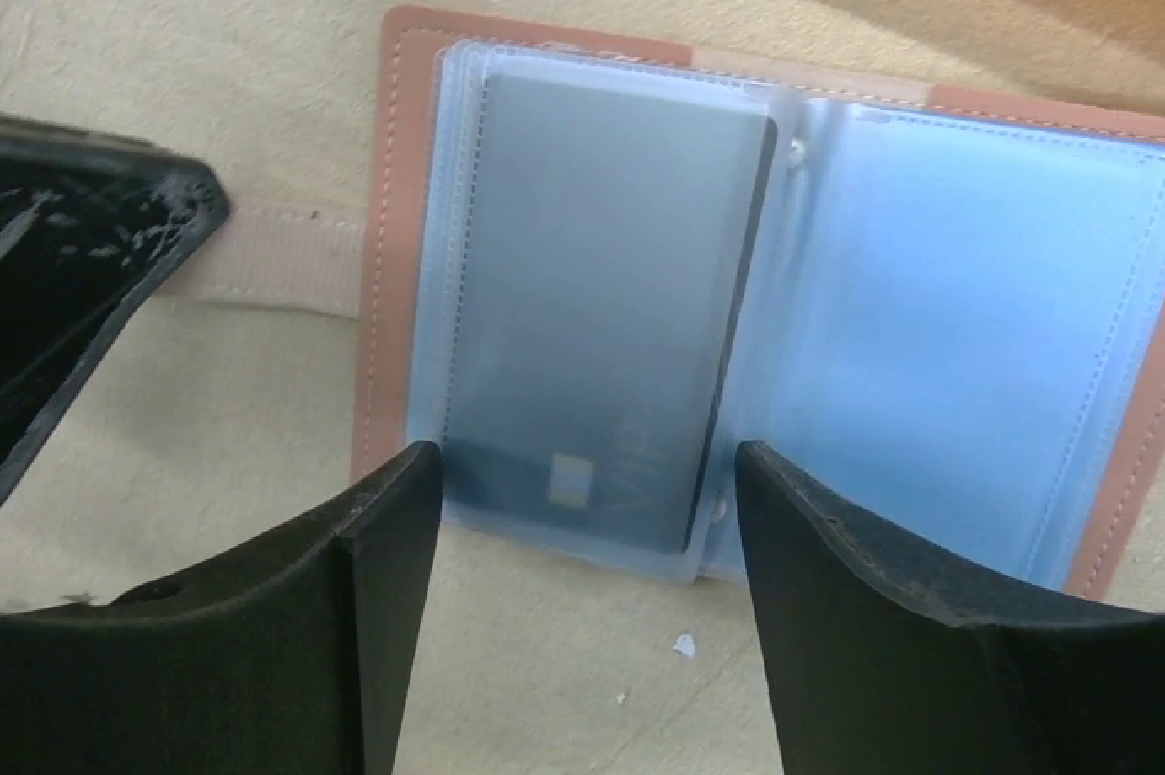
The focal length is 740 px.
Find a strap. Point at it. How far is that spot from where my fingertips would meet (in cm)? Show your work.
Where the fingertips would meet: at (589, 458), depth ≈ 15.0 cm
Strap: at (284, 263), depth ≈ 15.8 cm
Ahead = object depth − fingertip depth = 15.8 − 15.0 = 0.8 cm
Right of the fingertips ≈ -6.6 cm
Down from the fingertips ≈ -4.1 cm
Distance = √(ahead² + right² + down²) = √(0.8² + (-6.6)² + (-4.1)²) = 7.8 cm
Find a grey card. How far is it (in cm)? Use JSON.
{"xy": [595, 287], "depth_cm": 13.9}
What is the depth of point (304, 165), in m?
0.152
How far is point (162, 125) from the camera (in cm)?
15.5
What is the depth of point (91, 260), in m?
0.121
